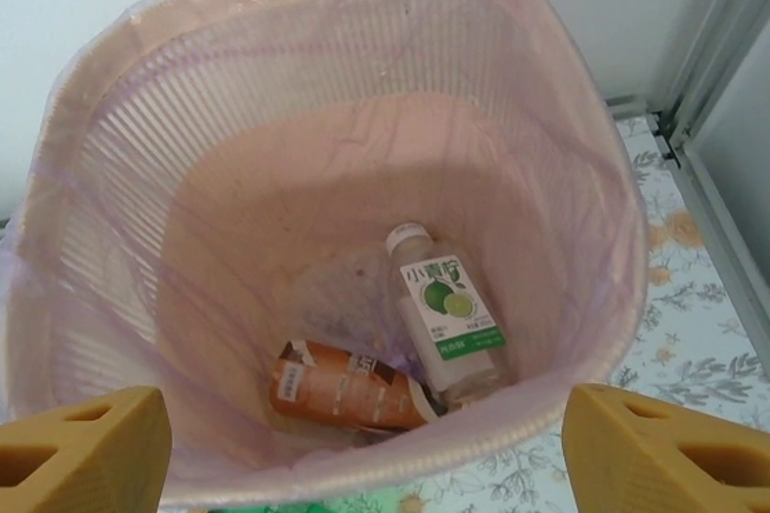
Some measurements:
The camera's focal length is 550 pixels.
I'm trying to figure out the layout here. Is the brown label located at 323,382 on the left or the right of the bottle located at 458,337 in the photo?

left

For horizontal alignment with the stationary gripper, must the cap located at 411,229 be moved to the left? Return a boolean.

True

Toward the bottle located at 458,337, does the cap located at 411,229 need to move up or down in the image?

down

